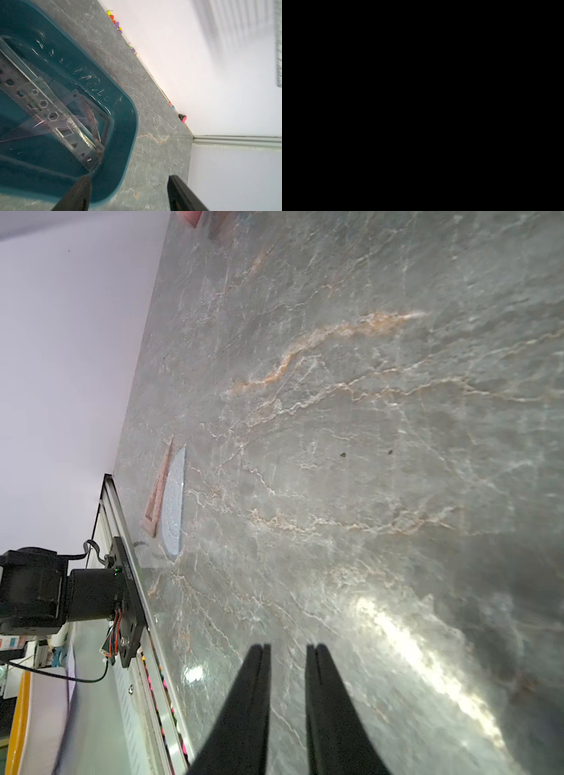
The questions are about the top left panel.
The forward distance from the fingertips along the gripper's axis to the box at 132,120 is 14.2 cm.
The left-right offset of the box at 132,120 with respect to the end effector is 1.2 cm right.
